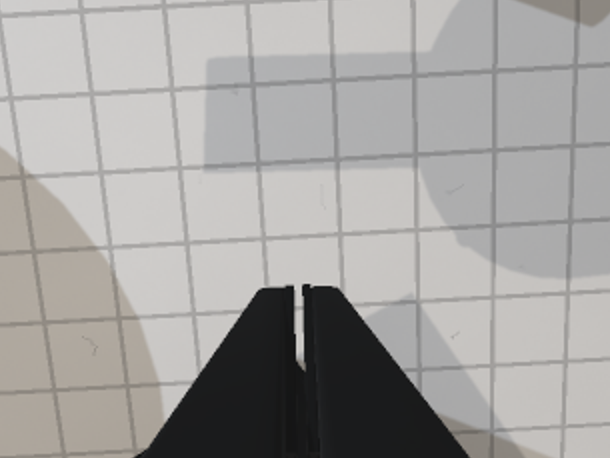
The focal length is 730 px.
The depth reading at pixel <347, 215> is 14 cm.
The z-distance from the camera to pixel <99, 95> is 13 cm.
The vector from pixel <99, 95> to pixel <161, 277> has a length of 4 cm.
